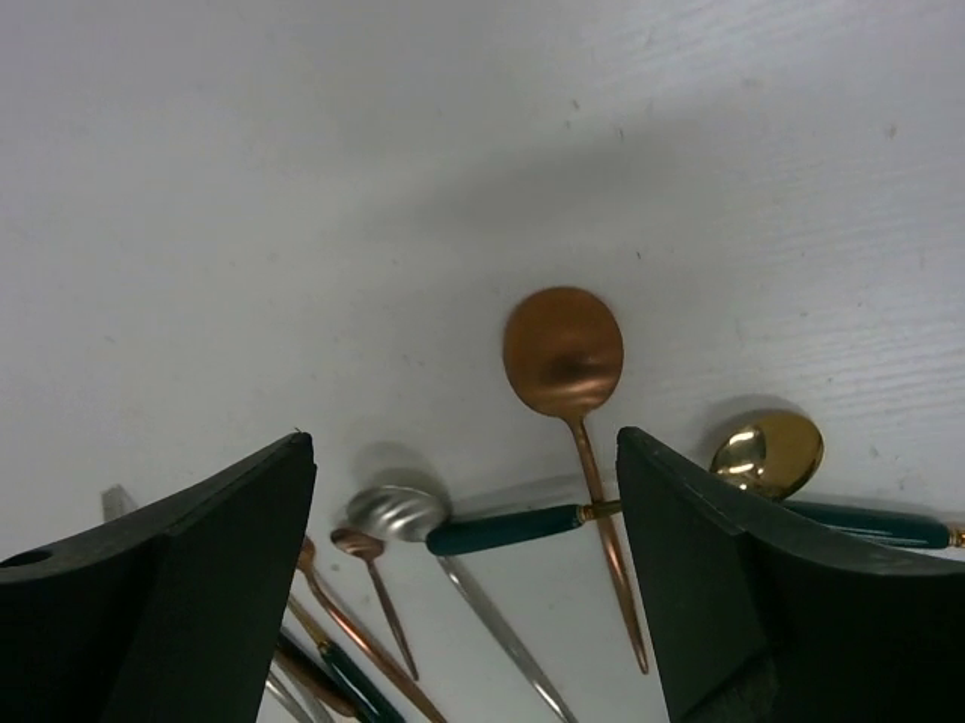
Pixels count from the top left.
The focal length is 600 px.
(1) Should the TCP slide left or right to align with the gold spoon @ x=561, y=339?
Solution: Right
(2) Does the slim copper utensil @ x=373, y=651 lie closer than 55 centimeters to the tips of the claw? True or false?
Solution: True
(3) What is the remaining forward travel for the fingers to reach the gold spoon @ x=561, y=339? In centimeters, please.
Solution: 8.0 centimeters
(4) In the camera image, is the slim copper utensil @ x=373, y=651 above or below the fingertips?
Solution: Below
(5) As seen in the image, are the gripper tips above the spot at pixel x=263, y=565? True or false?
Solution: True
